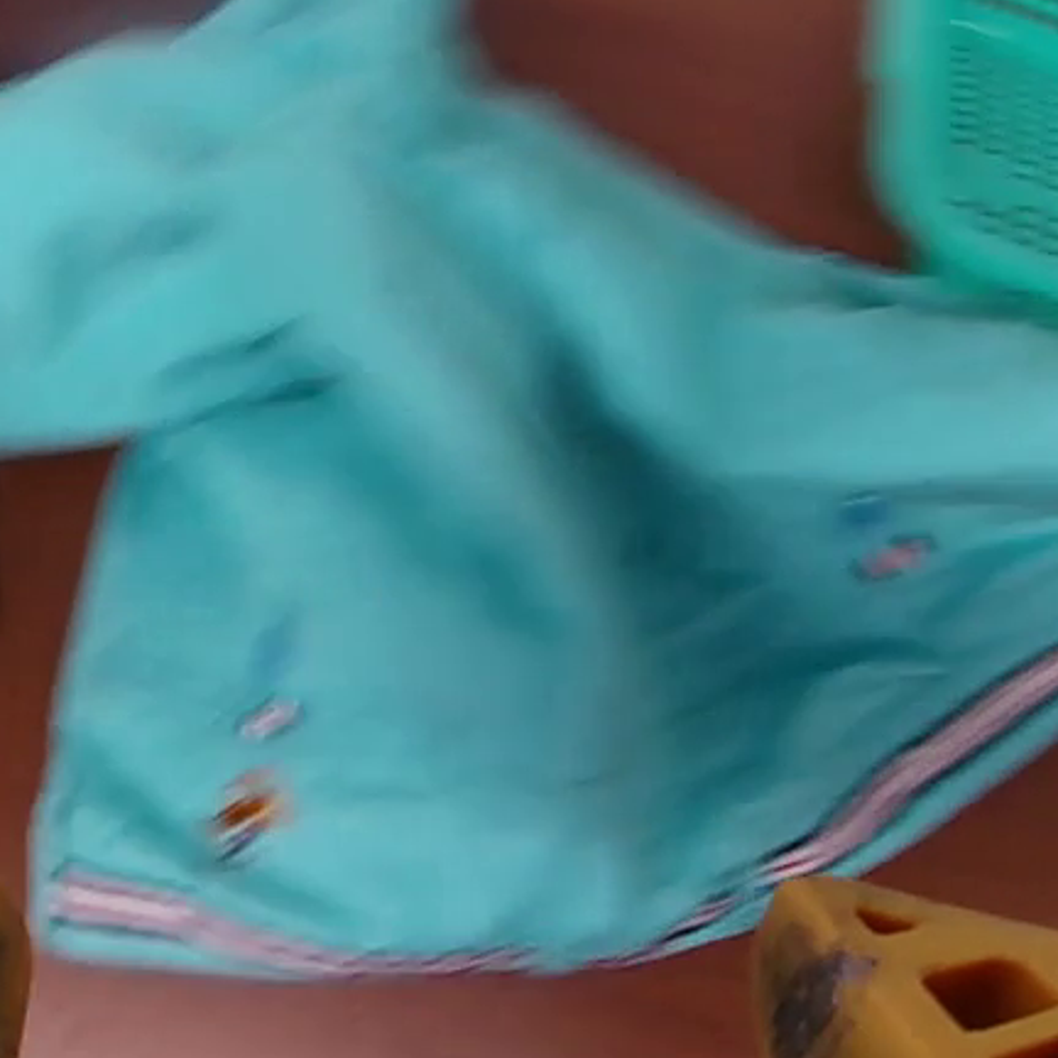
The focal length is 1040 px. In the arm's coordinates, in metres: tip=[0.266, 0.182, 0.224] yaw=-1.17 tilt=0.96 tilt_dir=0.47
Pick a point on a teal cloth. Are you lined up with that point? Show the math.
Teal cloth: pixel (586, 562)
Spot straight below the gripper: (506, 903)
Gap right in the image ≈ 0.025 m
Gap up in the image ≈ 0.092 m
Image right, in the arm's axes = (cos(yaw), sin(yaw)) = (cos(-1.17), sin(-1.17)) = (0.390, -0.921)
Image up, in the arm's axes = (-sin(yaw), cos(yaw)) = (0.921, 0.390)
Move = gap right × image right + gap up × image up = 0.025 × (0.390, -0.921) + 0.092 × (0.921, 0.390) = (0.094, 0.013) m
Target = tip + move = (0.266, 0.182) + (0.094, 0.013) = (0.360, 0.195) m
Distance to move = √(0.094² + 0.013²) = 0.095 m
Lined up (within 0.02 m)? 0.095 ≥ 0.02, so no
